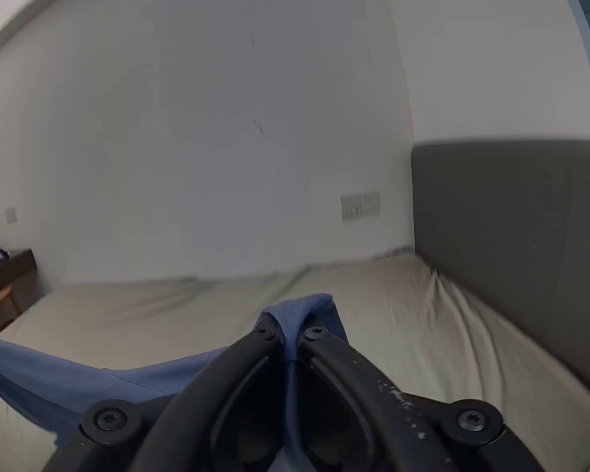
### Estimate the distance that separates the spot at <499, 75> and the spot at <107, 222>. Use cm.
163.2 cm

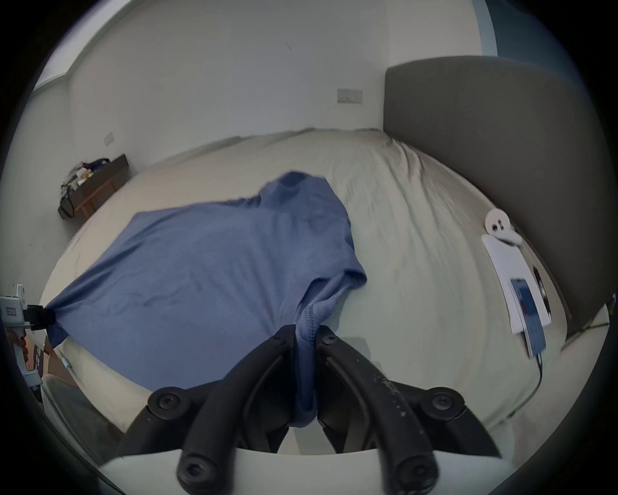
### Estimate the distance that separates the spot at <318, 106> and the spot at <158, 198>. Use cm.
111.6 cm

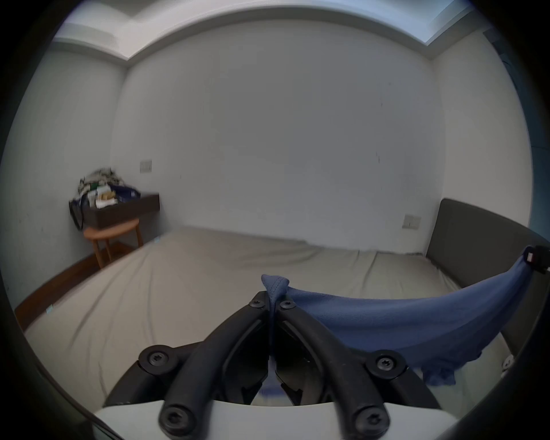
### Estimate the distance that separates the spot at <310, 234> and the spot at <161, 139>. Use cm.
140.0 cm

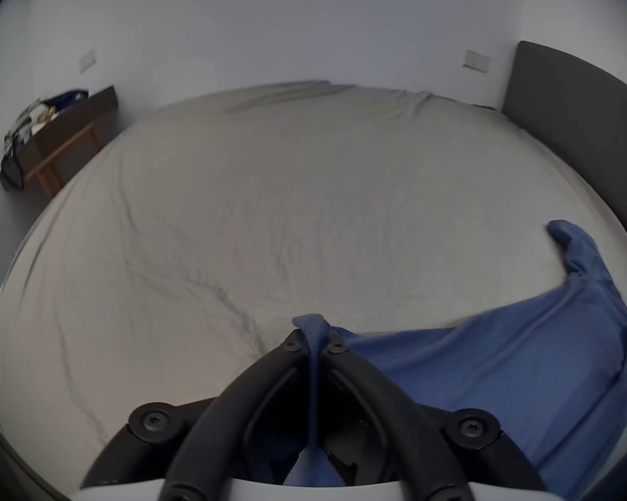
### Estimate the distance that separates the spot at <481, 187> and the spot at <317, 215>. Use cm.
32.6 cm

